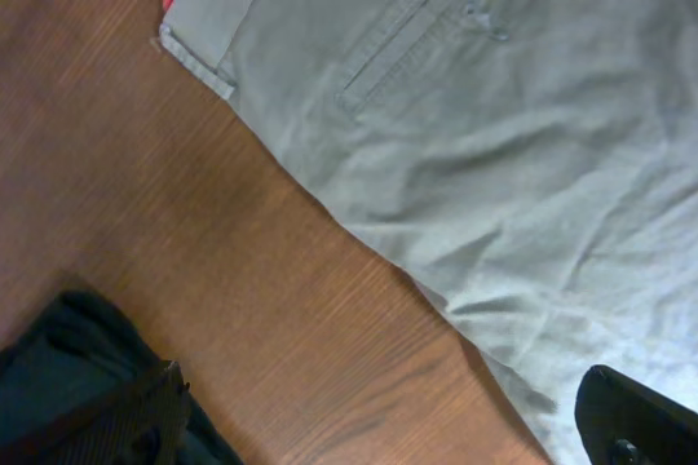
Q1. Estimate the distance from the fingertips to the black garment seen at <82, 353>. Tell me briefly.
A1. About 25.9 centimetres from the black garment seen at <82, 353>.

